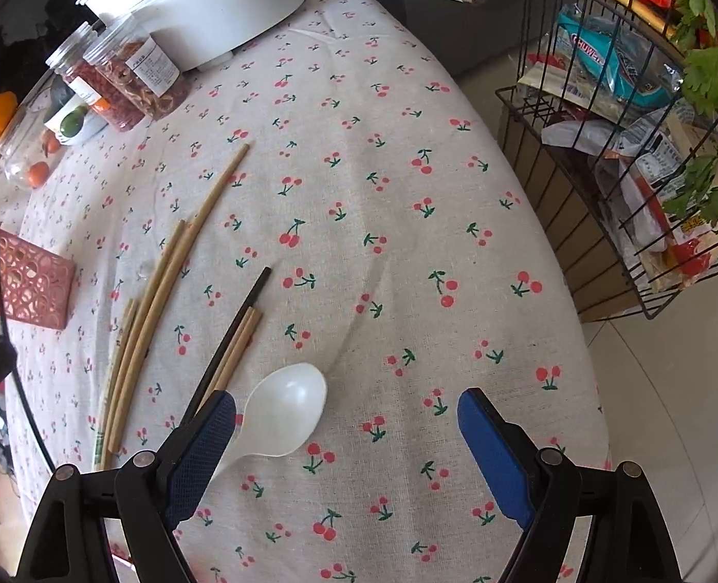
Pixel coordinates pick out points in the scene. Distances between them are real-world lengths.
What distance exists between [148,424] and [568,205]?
1.396 ft

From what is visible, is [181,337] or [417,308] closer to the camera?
[417,308]

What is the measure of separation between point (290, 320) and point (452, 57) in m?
0.64

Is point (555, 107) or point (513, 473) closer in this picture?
point (513, 473)

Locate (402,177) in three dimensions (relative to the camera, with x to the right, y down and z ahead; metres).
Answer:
(0.024, -0.064, 0.169)

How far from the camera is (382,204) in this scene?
0.545 feet

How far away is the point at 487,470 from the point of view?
0.270 feet

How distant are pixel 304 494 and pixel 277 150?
8.12 inches

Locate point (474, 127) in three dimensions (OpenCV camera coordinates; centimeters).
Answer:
(7.3, -10.4, 17.2)

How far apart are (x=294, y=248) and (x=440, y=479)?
0.452ft

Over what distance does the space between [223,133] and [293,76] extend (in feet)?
0.25

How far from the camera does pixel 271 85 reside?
0.717 ft

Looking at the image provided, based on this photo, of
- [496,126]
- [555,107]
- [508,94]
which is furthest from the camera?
[496,126]

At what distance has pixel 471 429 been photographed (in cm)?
9.9

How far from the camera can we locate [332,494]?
12.6 centimetres

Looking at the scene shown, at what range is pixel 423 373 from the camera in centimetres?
13.7

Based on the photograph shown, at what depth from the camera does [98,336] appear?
18.1cm

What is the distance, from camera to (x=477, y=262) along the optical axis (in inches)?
5.73

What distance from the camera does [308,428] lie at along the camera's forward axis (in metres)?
0.13

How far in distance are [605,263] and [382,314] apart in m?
0.27

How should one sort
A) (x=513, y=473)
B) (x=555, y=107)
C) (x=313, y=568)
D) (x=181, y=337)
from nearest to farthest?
1. (x=513, y=473)
2. (x=313, y=568)
3. (x=181, y=337)
4. (x=555, y=107)

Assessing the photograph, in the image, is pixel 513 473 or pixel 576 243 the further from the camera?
pixel 576 243

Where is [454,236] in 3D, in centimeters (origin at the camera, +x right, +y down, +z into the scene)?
(4.8, -2.8, 15.2)
